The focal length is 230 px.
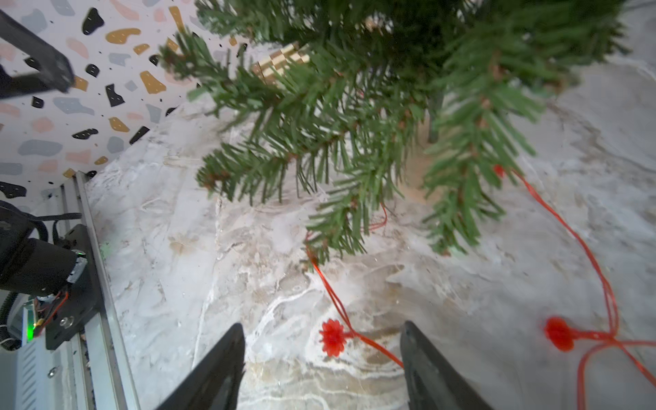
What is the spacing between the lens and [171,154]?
1.475 ft

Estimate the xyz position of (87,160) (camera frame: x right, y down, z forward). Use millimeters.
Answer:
(-553, -95, 540)

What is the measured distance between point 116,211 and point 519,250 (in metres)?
0.576

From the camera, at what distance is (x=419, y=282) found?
20.6cm

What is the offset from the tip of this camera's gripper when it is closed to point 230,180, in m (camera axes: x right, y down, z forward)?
(-0.041, -0.060, 0.006)

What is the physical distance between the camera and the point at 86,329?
11.49 inches

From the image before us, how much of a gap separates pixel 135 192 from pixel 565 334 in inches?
23.07

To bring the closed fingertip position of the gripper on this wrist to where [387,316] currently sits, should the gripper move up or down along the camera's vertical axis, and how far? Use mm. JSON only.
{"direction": "down", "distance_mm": 41}

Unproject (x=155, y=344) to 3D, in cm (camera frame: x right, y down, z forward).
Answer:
(-18.5, 14.5, 25.3)

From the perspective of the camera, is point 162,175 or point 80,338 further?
point 162,175

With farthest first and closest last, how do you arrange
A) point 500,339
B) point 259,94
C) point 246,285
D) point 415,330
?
point 246,285 > point 500,339 > point 259,94 > point 415,330

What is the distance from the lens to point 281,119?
0.387 ft

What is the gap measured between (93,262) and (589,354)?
559mm

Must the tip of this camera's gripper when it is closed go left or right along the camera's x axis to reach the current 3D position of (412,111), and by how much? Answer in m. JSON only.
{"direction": "right", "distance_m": 0.045}

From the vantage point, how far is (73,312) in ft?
0.978

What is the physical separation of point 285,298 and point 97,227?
395 millimetres

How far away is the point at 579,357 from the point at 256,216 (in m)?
0.311

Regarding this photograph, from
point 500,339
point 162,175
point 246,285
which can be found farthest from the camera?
point 162,175

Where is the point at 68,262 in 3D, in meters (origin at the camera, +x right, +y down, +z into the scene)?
(-0.363, 0.078, 0.327)

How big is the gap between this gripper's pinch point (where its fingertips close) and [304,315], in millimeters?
136

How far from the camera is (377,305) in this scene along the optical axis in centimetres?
20.6

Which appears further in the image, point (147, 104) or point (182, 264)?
point (147, 104)

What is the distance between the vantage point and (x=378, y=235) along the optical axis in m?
0.239

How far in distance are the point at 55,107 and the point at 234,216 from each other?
0.503 m

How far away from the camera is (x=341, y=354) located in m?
0.196

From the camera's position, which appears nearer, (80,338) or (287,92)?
(287,92)

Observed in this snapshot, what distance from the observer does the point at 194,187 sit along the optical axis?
374mm
